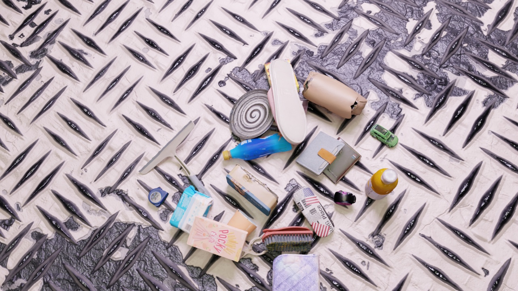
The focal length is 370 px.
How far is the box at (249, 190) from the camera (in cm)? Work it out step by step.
Opposite edges: (230, 170), (274, 207)
Real size ≈ 17.2 cm
Apparent size = sqrt((274 - 230)^2 + (207 - 170)^2) = 57 px
Depth = focal length * real size / apparent size = 370 * 17.2 / 57 = 111.6 cm
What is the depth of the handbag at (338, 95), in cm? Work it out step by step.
Opposite edges: (305, 81), (362, 110)
Real size ≈ 20.1 cm
Apparent size = sqrt((362 - 305)^2 + (110 - 81)^2) = 64 px
Depth = focal length * real size / apparent size = 370 * 20.1 / 64 = 116.2 cm
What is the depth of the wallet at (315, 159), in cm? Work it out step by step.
Opposite edges: (333, 137), (306, 168)
Real size ≈ 12.6 cm
Apparent size = sqrt((333 - 306)^2 + (168 - 137)^2) = 41 px
Depth = focal length * real size / apparent size = 370 * 12.6 / 41 = 113.7 cm
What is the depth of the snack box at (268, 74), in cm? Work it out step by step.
Opposite edges: (264, 64), (298, 92)
Real size ≈ 14.6 cm
Apparent size = sqrt((298 - 264)^2 + (92 - 64)^2) = 44 px
Depth = focal length * real size / apparent size = 370 * 14.6 / 44 = 122.8 cm
